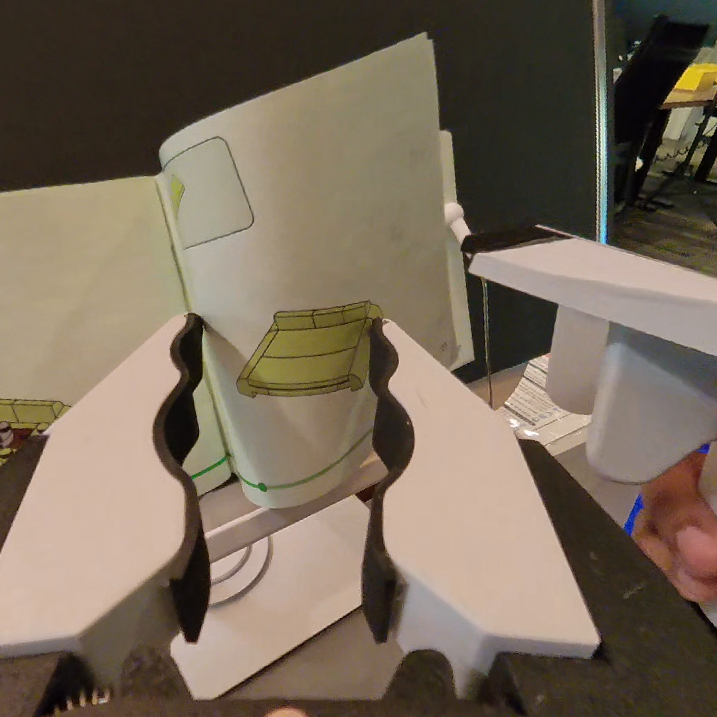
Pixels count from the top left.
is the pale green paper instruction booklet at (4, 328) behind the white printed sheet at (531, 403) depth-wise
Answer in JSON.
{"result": false}
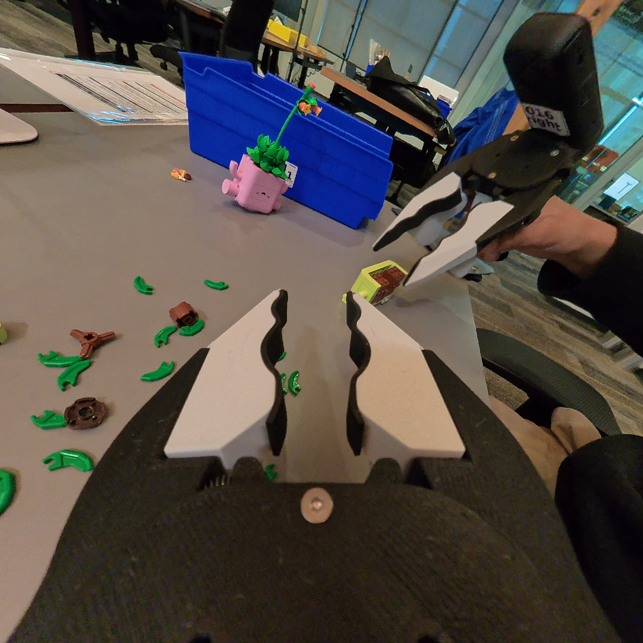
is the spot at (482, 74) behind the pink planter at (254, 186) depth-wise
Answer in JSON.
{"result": true}
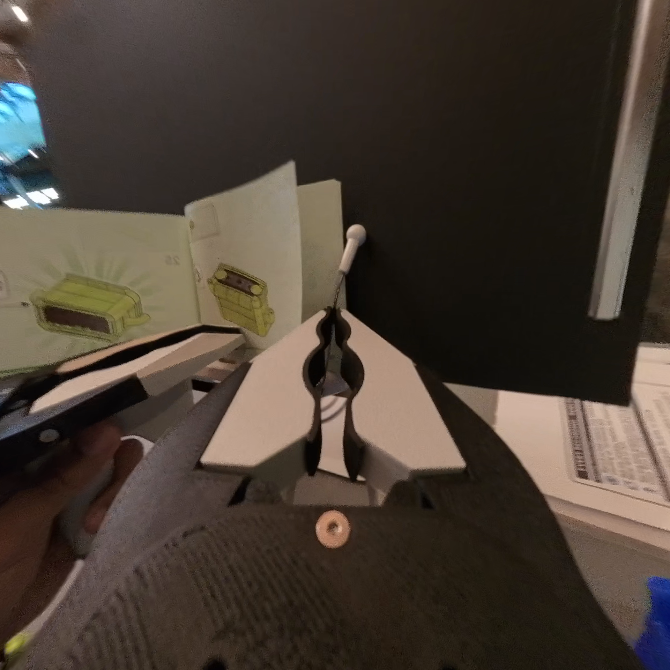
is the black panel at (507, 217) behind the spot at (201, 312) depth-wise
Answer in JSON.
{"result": false}
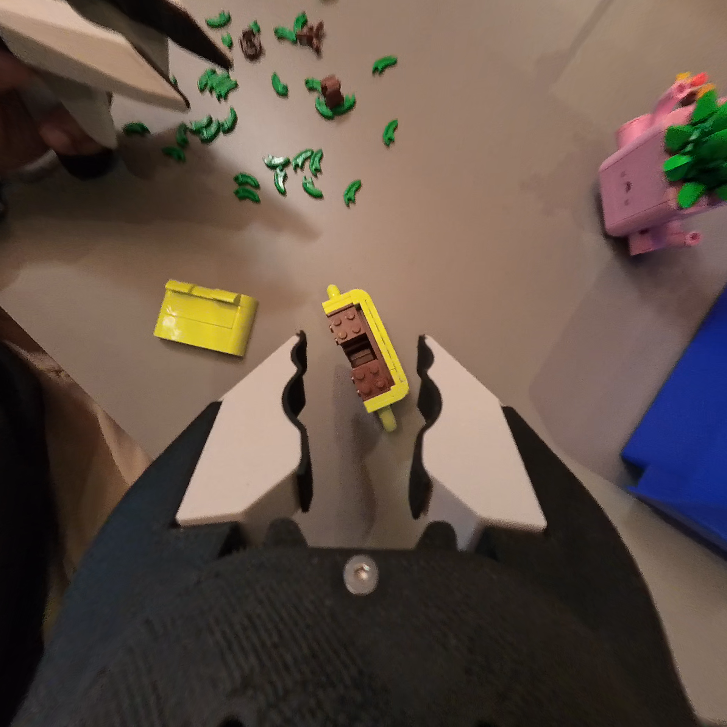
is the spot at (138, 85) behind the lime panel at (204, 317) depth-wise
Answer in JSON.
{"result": false}
